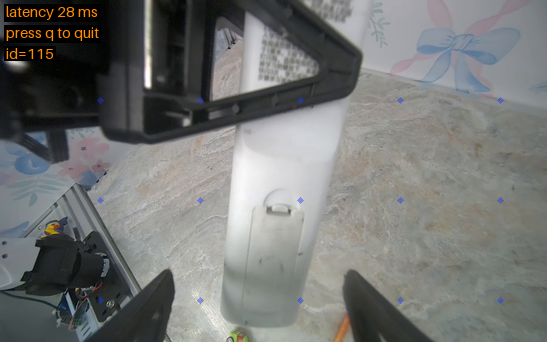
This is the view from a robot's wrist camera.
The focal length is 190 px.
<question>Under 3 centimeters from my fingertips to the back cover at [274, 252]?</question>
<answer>Yes</answer>
